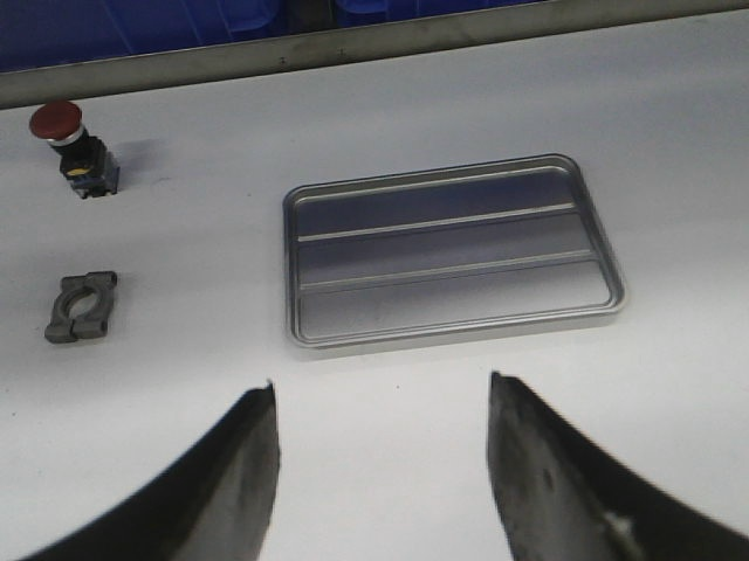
Operator: A snug case is made for the tray at (495,244) and another for the grey clamp block at (89,326). Which case should the gripper reach for to store the grey clamp block at (89,326), the bigger box or the smaller box?
Robot: the smaller box
Operator: The grey clamp block at (89,326) is smaller than the tray at (495,244) in real life: true or false?
Robot: true
